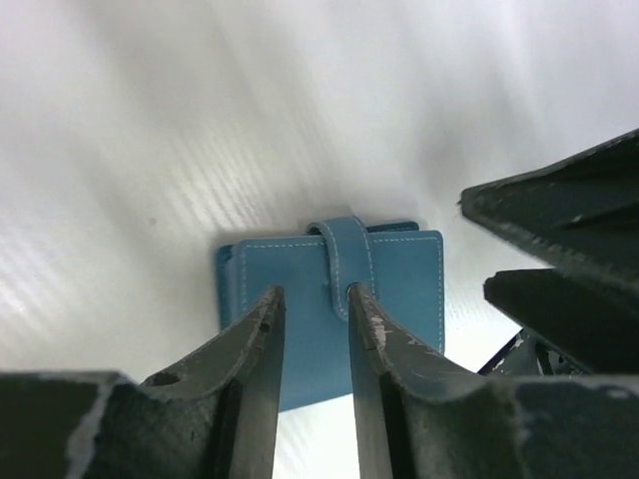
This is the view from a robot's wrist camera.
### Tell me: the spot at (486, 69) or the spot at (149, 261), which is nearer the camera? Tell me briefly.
Closer: the spot at (149, 261)

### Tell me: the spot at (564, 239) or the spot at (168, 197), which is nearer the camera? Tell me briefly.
Closer: the spot at (564, 239)

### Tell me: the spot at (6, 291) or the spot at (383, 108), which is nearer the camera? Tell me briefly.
Closer: the spot at (6, 291)

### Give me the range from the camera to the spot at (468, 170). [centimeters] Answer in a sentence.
The depth is 23.3 cm.

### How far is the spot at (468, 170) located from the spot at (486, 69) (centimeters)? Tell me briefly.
Estimated: 5.5 cm.

